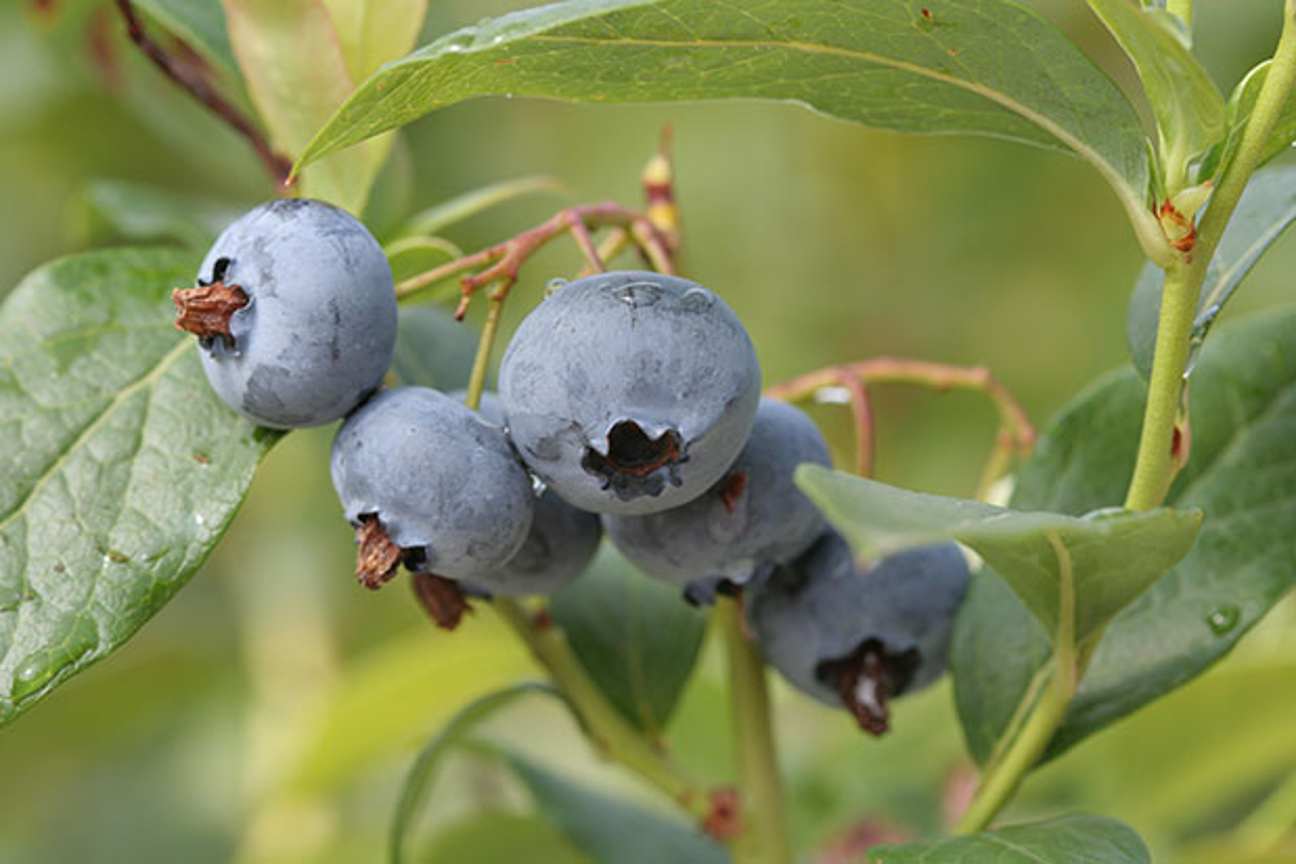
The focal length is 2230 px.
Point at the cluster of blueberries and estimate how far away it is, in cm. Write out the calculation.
Position in the image: (570, 450)
Endpoints: (199, 281), (947, 620)
Size in the image = √((947 − 199)² + (620 − 281)²) = 821 px
Real size ≈ 5.2 cm
Distance from the camera = focal length × real size / size in the image = 2230 × 5.2 / 821 = 14.1 cm
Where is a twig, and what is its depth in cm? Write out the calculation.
Position in the image: (537, 239)
Endpoints: (396, 289), (650, 222)
Size in the image = √((650 − 396)² + (289 − 222)²) = 263 px
Real size ≈ 1.7 cm
Distance from the camera = focal length × real size / size in the image = 2230 × 1.7 / 263 = 14.4 cm
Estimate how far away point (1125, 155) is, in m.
0.136
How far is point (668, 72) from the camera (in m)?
0.137
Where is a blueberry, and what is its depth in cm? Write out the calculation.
Position in the image: (631, 392)
Endpoints: (505, 408), (758, 373)
Size in the image = √((758 − 505)² + (408 − 373)²) = 255 px
Real size ≈ 1.5 cm
Distance from the camera = focal length × real size / size in the image = 2230 × 1.5 / 255 = 13.1 cm
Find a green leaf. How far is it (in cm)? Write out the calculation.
Position in the image: (1014, 544)
Endpoints: (796, 482), (1160, 574)
Size in the image = √((1160 − 796)² + (574 − 482)²) = 375 px
Real size ≈ 2.3 cm
Distance from the camera = focal length × real size / size in the image = 2230 × 2.3 / 375 = 13.7 cm
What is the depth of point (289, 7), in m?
0.163
